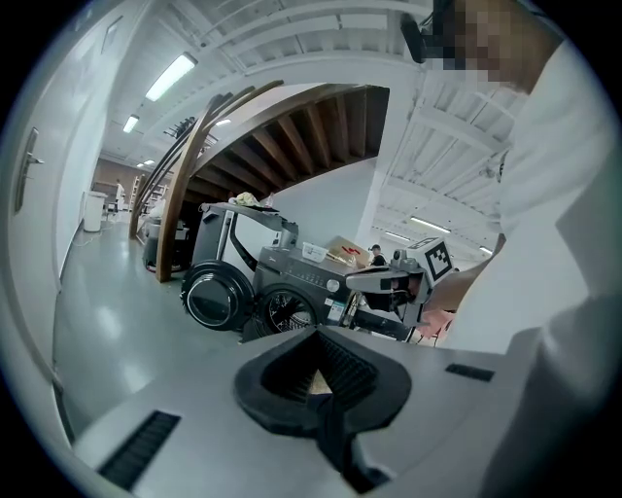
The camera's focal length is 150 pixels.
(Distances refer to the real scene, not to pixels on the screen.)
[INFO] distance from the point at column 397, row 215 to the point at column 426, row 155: 2.58 m
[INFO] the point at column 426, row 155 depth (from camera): 1.51 m
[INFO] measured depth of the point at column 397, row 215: 3.92 m
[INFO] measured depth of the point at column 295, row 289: 0.82 m
